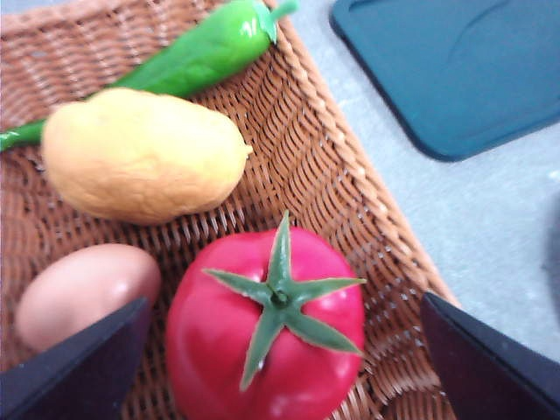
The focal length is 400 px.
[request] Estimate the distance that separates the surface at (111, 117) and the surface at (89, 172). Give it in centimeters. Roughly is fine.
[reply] 3 centimeters.
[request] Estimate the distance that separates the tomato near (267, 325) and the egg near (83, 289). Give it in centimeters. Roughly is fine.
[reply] 9 centimeters.
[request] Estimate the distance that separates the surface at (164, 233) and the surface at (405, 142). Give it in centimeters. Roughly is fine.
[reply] 17 centimeters.
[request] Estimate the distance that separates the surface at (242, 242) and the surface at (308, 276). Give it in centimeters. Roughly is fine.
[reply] 3 centimeters.
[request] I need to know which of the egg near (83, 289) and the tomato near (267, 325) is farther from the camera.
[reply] The egg.
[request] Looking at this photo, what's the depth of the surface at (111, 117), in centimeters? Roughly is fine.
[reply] 18 centimeters.
